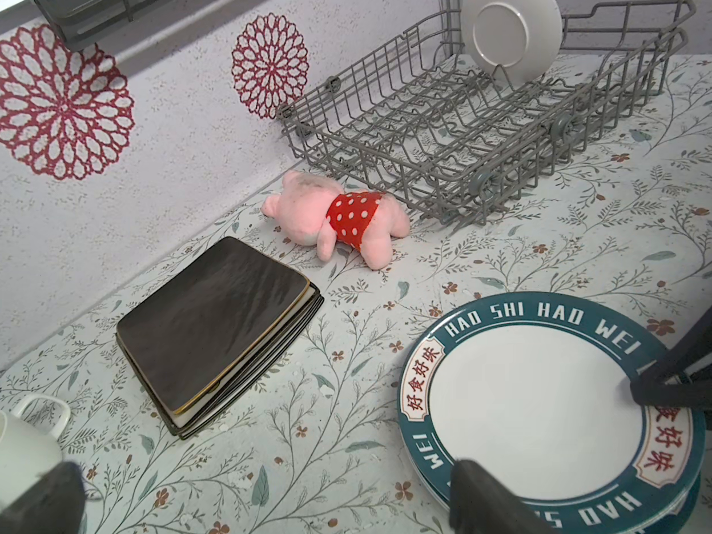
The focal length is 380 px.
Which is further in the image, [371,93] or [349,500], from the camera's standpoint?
[371,93]

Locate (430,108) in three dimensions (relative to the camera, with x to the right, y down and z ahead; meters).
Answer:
(0.130, -0.284, 0.775)

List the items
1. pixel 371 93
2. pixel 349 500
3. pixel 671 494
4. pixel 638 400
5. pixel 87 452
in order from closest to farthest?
pixel 671 494 < pixel 638 400 < pixel 349 500 < pixel 87 452 < pixel 371 93

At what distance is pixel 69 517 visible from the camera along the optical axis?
0.07 metres

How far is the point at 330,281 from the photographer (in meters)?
0.52

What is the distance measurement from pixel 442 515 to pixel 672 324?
0.25m

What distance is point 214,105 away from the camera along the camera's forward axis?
0.67m

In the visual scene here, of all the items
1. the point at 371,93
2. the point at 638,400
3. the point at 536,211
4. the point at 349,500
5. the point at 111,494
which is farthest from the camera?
the point at 371,93

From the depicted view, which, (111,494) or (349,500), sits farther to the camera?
(111,494)

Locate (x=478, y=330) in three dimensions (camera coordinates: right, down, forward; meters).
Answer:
(0.107, 0.055, 0.390)

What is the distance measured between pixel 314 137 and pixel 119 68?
39.7 centimetres

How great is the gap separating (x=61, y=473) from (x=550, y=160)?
62.0 cm

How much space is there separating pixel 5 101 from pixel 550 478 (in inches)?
29.15

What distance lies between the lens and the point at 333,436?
0.37m

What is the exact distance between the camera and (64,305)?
0.60m

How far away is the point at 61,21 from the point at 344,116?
0.55 meters

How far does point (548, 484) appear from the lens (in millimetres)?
304

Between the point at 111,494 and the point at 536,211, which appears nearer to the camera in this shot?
the point at 111,494

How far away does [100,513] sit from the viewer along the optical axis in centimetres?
34.5

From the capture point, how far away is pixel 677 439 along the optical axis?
29.8 centimetres

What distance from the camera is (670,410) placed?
0.31 m

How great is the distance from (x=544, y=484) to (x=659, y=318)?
18.8 cm

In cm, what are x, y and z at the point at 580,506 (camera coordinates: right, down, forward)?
(13.9, 14.5, 28.8)
